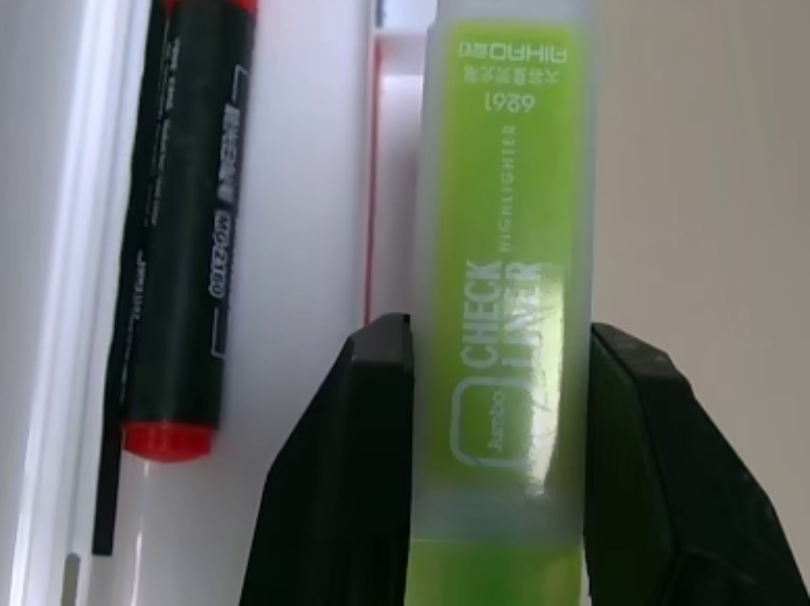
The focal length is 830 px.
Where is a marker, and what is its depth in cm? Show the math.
Location: (182, 269)
Opposite edges: (153, 167), (238, 174)
Size in the image = √((238 − 153)² + (174 − 167)²) = 85 px
Actual size ≈ 1.6 cm
Distance = focal length × actual size / size in the image = 830 × 1.6 / 85 = 15.6 cm
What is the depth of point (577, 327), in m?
0.108
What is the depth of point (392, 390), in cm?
9.4
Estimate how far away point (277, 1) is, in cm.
18.3
